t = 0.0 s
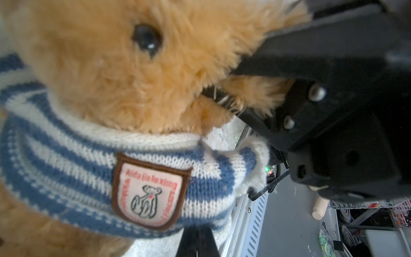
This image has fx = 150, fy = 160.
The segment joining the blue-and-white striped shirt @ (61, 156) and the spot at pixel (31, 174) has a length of 17 mm.
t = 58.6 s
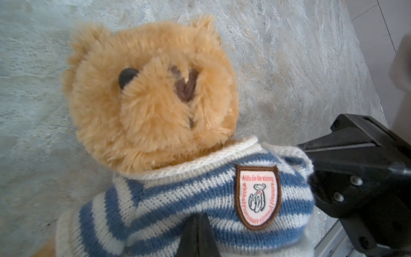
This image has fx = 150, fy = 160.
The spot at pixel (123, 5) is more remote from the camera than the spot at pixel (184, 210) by 88 mm.
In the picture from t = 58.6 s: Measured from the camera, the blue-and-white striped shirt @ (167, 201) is 78 mm away.
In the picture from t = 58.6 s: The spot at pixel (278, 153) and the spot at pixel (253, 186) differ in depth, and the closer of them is the spot at pixel (253, 186).
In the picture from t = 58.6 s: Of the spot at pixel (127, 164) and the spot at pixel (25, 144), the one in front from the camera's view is the spot at pixel (127, 164).
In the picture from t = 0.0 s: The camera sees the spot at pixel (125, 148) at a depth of 59 mm.
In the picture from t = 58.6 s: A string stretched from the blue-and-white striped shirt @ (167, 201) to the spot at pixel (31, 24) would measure 185 mm.
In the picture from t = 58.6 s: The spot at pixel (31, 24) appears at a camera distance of 124 mm.
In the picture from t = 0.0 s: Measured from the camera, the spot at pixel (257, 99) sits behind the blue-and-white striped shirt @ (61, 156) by 24 mm.
